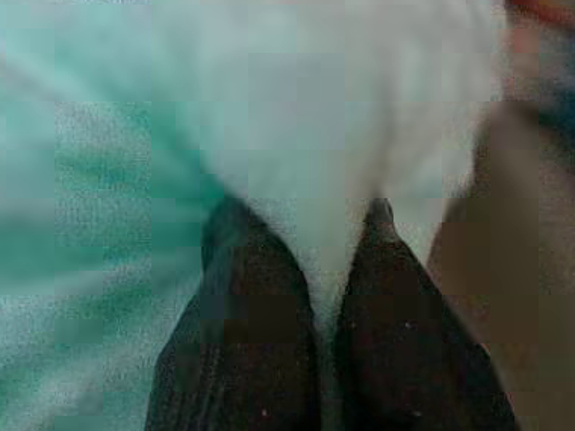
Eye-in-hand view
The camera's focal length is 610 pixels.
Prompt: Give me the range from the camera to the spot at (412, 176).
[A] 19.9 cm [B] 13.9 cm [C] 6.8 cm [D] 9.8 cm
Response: D

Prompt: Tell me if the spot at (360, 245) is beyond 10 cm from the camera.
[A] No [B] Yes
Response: A

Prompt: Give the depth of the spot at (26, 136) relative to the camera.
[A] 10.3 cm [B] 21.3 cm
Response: A

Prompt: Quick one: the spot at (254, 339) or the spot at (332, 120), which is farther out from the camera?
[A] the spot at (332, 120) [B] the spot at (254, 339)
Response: A

